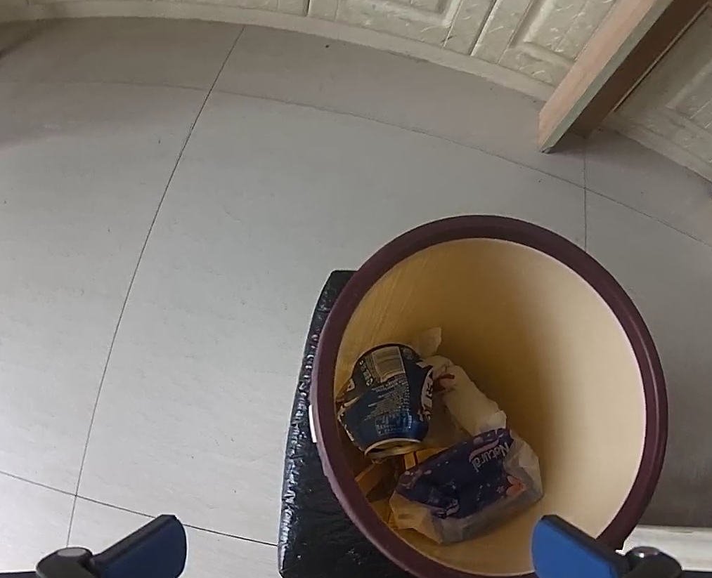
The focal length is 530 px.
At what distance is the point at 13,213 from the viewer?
825 millimetres

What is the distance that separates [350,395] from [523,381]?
0.546 ft

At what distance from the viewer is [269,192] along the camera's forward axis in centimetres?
90.1

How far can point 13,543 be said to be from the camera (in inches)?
24.54

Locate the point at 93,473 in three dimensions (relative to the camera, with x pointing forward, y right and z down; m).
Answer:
(0.688, -0.402, 0.263)

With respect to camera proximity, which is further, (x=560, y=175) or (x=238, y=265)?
(x=560, y=175)

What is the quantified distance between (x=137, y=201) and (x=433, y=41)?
66.2 cm

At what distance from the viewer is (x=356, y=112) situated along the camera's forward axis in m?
0.994

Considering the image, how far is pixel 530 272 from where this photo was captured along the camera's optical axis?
1.235 feet

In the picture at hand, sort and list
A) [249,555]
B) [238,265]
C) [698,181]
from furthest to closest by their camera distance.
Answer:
[698,181], [238,265], [249,555]

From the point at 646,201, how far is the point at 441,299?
86.1 cm

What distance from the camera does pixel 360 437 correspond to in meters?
0.443

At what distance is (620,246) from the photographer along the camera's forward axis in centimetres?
98.2

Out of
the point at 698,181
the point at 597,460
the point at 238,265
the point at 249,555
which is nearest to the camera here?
the point at 597,460

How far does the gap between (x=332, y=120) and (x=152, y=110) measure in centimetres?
35.0

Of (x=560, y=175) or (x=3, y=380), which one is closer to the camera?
(x=3, y=380)

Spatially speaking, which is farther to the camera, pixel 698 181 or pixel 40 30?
pixel 698 181

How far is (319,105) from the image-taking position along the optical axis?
0.989 m

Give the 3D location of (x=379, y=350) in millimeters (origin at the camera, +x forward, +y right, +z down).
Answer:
(489, 22, 58)

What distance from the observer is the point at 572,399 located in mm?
413

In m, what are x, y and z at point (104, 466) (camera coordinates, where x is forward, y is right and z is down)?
(0.695, -0.384, 0.253)

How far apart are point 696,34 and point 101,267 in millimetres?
1152

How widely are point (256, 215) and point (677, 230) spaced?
0.904 meters
